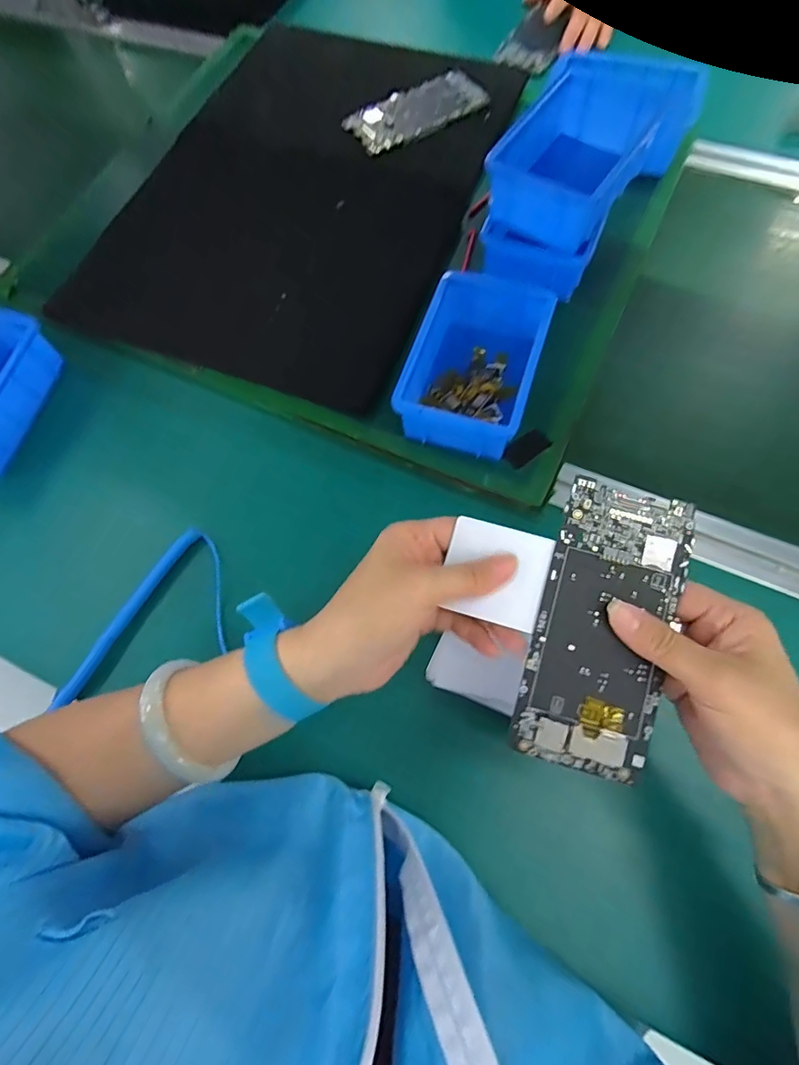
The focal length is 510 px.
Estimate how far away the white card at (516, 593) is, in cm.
29.2
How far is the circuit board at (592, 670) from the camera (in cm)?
27.9
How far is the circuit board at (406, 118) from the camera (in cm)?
57.0
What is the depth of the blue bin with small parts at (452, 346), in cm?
43.0
